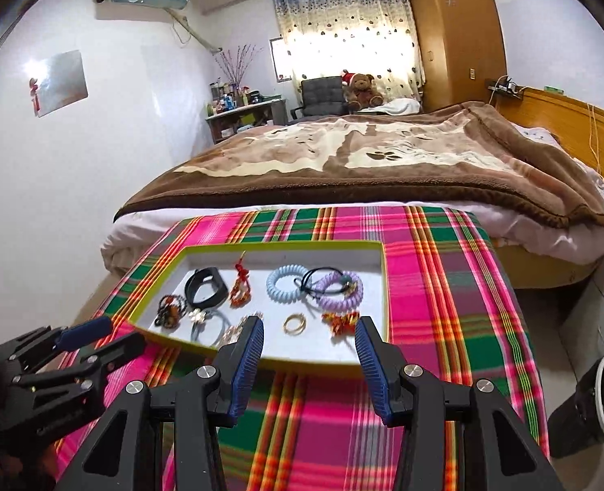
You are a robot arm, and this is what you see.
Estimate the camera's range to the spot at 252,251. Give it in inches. 12.5in
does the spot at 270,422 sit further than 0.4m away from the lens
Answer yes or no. No
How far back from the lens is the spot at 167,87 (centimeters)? 158.3cm
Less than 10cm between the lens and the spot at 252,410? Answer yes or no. No
